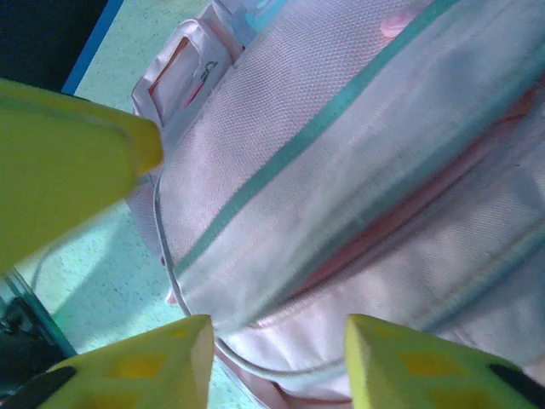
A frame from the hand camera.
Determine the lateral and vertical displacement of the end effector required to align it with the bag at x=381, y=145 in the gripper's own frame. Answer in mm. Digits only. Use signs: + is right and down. (37, -39)
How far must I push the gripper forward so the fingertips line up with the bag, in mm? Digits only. 50
